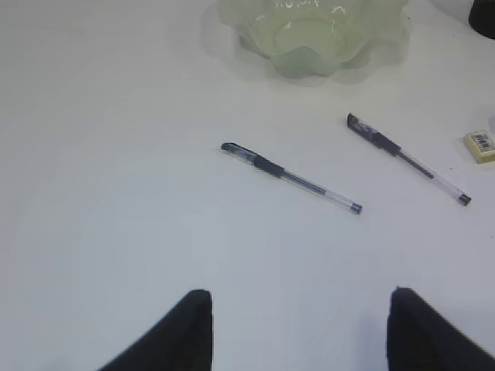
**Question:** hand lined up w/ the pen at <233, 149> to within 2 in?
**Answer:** No

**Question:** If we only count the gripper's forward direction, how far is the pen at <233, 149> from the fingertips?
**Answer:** Approx. 13 in

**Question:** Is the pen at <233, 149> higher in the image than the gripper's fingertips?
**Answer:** Yes

